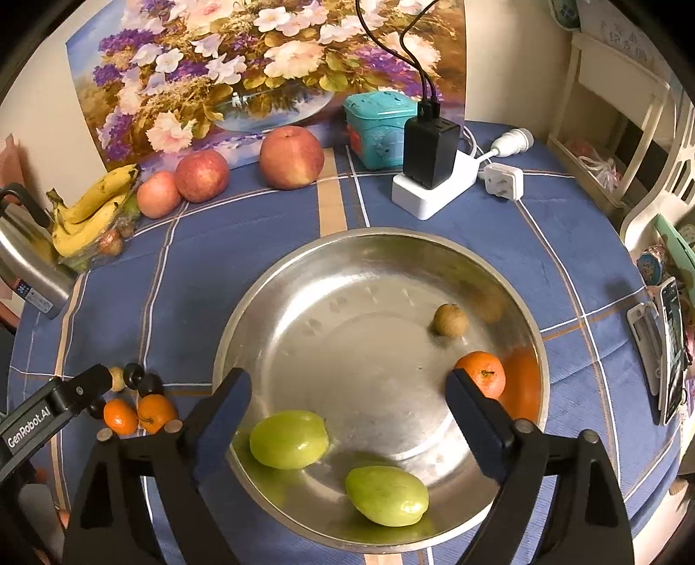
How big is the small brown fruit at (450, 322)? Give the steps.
Real size ~ 2.4 cm
Edge pixels: (447, 336), (455, 304)
Size in the image = sqrt((455 - 447)**2 + (336 - 304)**2) = 33 px
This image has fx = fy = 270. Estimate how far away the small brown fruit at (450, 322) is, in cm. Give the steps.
Depth = focal length * real size / size in the image = 270 * 2.4 / 33 = 19.6 cm
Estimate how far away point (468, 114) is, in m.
0.361
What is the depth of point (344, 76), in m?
0.256
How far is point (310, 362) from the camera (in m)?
0.194
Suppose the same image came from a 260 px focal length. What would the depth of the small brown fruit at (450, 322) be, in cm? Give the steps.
Depth = focal length * real size / size in the image = 260 * 2.4 / 33 = 18.9 cm
